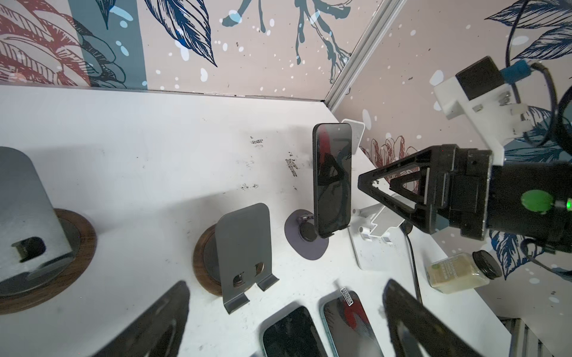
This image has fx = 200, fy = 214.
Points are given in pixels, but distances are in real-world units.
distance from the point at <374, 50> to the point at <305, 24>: 9.6 inches
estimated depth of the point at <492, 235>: 18.4 inches
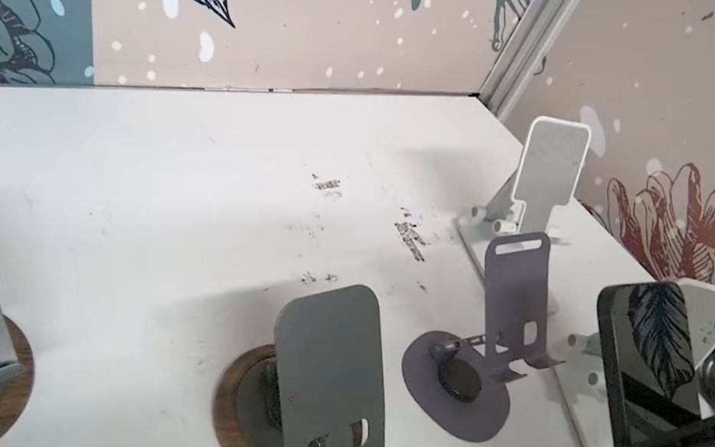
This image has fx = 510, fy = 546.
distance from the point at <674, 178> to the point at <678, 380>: 17.9 inches
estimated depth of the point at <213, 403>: 11.6 inches
